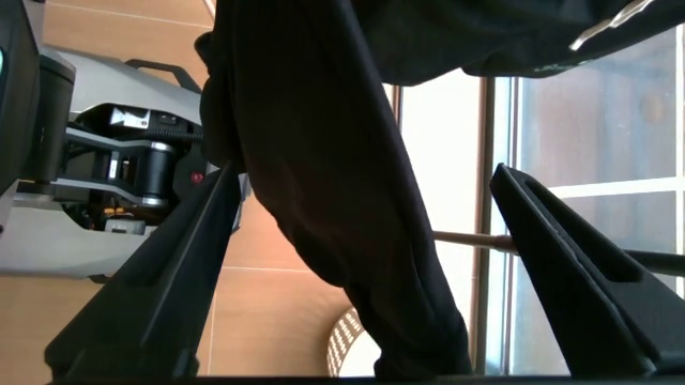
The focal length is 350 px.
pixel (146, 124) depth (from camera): 91.8 cm
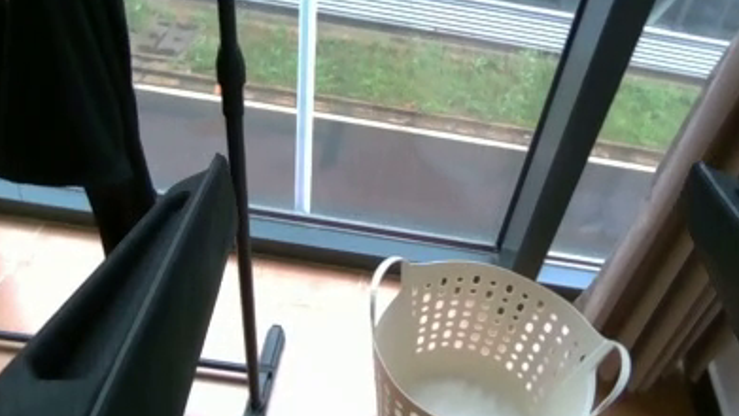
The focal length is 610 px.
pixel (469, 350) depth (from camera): 133.1 cm
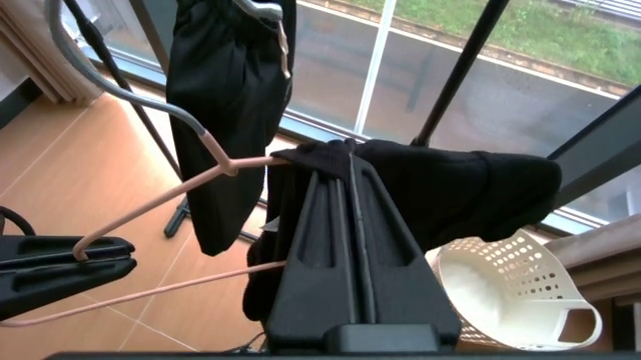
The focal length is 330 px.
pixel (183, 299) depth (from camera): 115.5 cm
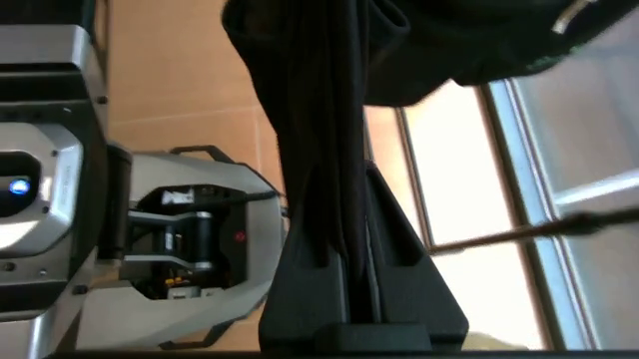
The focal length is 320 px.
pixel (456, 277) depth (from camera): 122.3 cm
